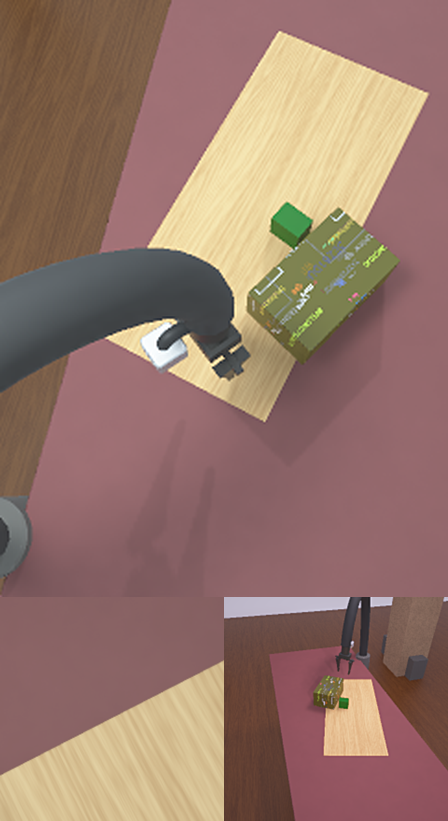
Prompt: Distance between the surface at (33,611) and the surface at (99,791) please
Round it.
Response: 0.10 m.

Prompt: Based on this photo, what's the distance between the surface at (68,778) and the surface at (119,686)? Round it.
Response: 0.05 m.

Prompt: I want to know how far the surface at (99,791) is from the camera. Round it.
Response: 0.19 m.

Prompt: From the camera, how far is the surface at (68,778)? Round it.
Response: 0.18 m.

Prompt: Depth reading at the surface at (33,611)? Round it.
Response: 0.19 m.

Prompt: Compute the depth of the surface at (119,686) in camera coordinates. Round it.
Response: 0.19 m.

